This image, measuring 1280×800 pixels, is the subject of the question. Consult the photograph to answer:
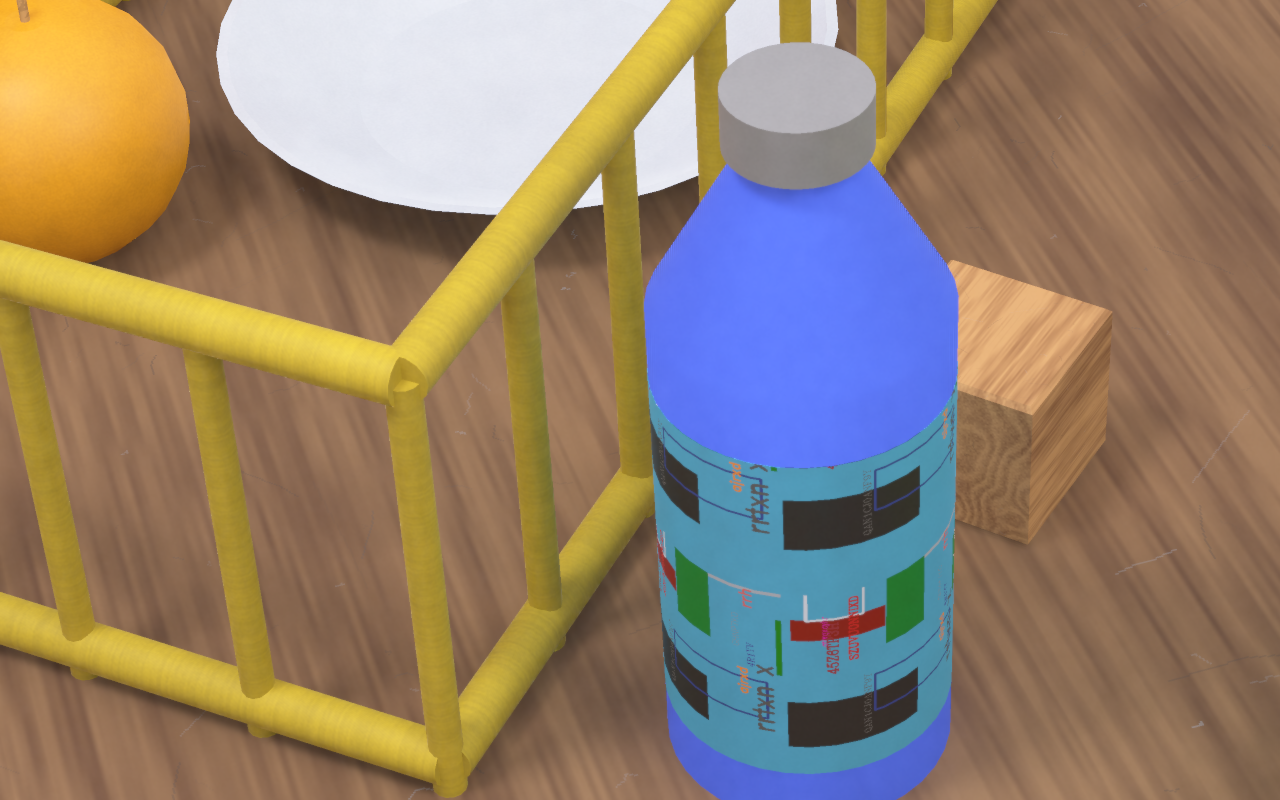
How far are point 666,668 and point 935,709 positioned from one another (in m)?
0.059

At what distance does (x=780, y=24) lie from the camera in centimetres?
81.9

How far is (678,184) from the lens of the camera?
902 millimetres

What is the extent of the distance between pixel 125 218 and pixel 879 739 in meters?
0.262

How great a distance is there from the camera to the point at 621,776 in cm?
73.7

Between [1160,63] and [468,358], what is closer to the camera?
[468,358]

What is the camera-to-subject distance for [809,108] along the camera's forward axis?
2.077 feet

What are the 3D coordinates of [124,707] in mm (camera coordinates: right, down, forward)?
(-116, 69, 761)

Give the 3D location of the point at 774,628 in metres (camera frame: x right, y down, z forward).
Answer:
(0.027, 0.047, 0.688)

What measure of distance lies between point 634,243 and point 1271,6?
283 mm

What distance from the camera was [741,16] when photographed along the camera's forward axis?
3.091ft

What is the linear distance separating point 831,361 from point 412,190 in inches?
10.20

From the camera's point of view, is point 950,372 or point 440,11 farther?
point 440,11

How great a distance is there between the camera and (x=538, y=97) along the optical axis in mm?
929

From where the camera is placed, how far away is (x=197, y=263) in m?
0.885

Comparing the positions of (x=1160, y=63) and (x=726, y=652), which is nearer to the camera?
(x=726, y=652)

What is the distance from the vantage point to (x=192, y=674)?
0.750m
